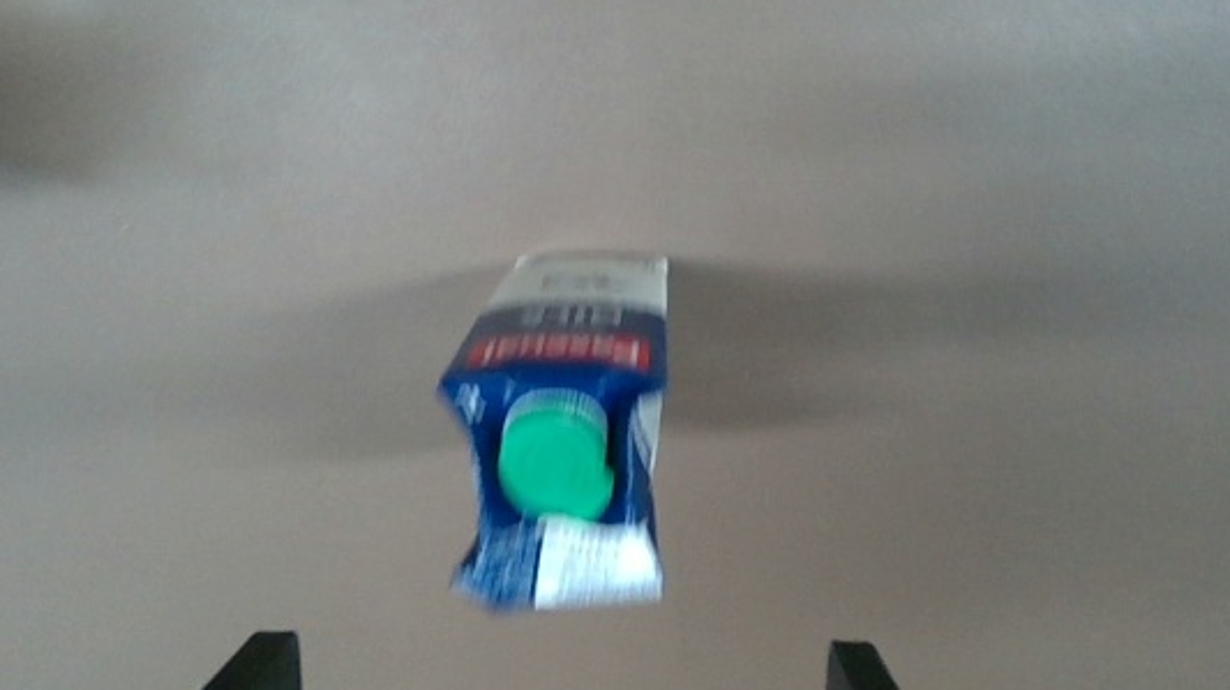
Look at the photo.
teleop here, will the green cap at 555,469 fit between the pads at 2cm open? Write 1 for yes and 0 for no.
0
